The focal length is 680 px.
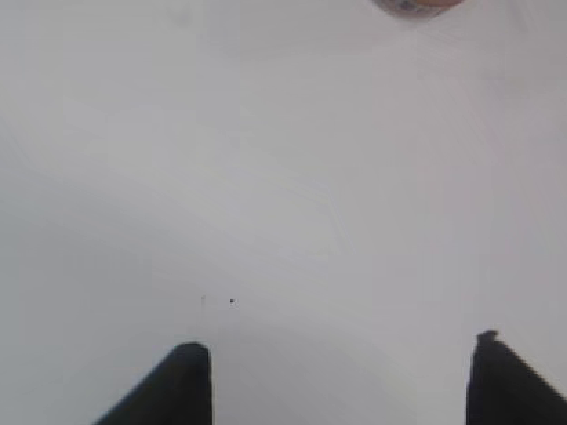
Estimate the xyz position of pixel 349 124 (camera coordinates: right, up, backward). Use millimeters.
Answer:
(31, 41, -318)

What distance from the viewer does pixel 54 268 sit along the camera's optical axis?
0.29 meters

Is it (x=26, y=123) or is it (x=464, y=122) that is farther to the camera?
(x=464, y=122)

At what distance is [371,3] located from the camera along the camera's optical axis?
319 mm

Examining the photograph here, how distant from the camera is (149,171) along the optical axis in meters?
0.30

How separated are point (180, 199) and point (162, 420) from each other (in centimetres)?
21.4

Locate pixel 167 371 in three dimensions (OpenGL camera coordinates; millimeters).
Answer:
(-18, -25, -106)

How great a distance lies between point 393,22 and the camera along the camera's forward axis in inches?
12.66

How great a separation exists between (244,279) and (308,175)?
56 mm

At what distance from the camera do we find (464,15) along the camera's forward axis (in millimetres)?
330

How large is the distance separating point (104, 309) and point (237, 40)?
131 mm

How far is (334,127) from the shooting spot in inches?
12.45

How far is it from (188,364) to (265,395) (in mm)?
211

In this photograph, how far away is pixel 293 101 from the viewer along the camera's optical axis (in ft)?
1.02

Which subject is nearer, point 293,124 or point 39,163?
point 39,163

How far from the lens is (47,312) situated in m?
0.29

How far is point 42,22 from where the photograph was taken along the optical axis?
0.29 metres

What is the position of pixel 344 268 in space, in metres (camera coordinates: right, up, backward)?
(0.029, -0.026, -0.318)

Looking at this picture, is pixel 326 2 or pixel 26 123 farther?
pixel 326 2

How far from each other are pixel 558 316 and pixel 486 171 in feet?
0.28

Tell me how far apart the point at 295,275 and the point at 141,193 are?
0.08 m
